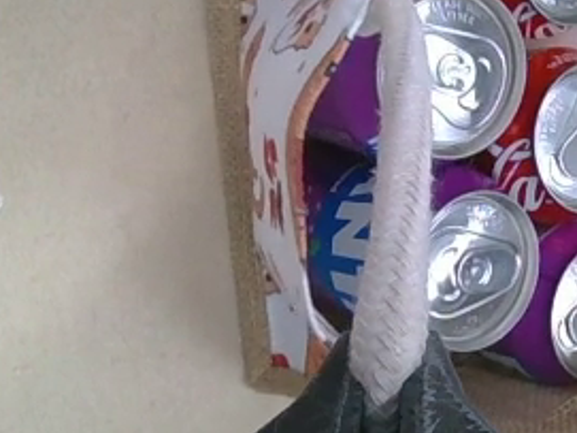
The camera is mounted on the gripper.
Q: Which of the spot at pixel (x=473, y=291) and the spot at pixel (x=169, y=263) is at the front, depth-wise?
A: spot at pixel (x=473, y=291)
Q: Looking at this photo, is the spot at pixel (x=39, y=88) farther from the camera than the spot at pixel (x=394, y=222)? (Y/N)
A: Y.
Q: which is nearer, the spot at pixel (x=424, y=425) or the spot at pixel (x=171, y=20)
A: spot at pixel (x=424, y=425)
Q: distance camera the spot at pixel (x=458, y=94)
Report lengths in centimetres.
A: 25.8
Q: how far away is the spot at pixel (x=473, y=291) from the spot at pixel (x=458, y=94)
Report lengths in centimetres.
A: 6.4
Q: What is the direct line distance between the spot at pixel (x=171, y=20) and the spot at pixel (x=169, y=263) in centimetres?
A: 9.5
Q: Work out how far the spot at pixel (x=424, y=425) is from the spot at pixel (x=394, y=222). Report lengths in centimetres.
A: 3.6
